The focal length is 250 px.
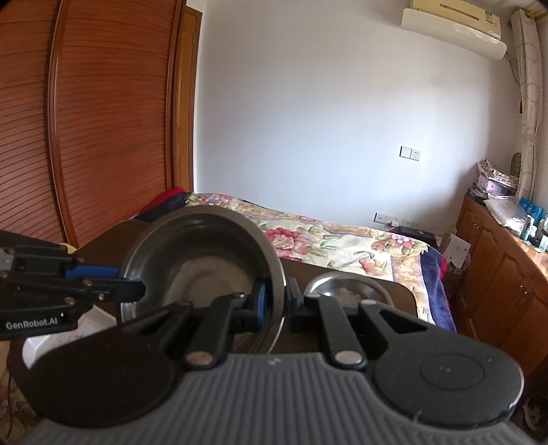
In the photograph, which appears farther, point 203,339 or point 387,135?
point 387,135

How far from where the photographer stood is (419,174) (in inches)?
66.85

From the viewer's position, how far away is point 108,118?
815 mm

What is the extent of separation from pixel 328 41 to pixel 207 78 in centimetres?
110.0

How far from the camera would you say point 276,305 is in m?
0.120

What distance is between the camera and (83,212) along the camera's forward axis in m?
0.805

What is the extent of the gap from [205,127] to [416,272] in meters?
2.045

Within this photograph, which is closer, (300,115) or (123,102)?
(123,102)

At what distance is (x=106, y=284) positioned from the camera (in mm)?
135

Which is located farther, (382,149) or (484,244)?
(382,149)

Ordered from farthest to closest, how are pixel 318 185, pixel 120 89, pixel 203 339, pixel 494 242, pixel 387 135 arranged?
pixel 318 185
pixel 387 135
pixel 494 242
pixel 120 89
pixel 203 339

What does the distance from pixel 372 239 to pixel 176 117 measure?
1.216 meters

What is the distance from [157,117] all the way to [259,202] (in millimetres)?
1302

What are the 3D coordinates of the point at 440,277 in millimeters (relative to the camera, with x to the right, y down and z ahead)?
(814, 246, 1054)

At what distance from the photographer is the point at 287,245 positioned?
1163 mm

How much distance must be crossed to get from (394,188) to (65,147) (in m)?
2.045

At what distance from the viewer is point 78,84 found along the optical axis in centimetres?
61.0

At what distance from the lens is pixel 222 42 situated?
1758mm

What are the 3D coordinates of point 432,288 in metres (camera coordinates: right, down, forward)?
(0.676, 0.264, 0.929)

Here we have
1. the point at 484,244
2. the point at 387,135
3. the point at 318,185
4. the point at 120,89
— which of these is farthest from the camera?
the point at 318,185

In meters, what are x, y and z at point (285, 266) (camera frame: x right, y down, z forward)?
(0.018, 0.069, 0.446)

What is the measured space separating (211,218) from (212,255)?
3.5cm

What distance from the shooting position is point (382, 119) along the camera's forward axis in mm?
1643
